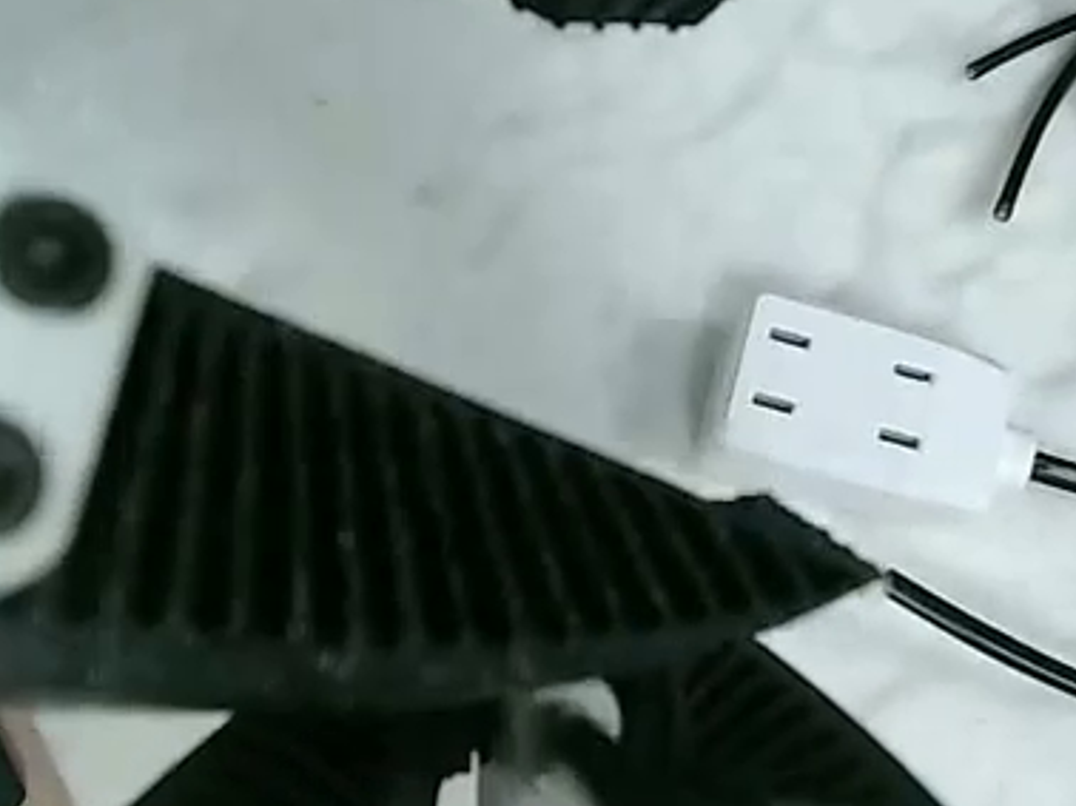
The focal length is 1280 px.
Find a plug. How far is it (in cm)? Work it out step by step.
Location: (835, 397)
Endpoints: (732, 374), (1031, 456)
Size in pixels = sqrt((1031 - 732)^2 + (456 - 374)^2) = 310 px
Actual size ≈ 5.6 cm
Distance = focal length * actual size / size in pixels = 1280 * 5.6 / 310 = 23.1 cm
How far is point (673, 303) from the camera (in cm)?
24.1
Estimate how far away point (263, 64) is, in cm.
25.3
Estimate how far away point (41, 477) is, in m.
0.061
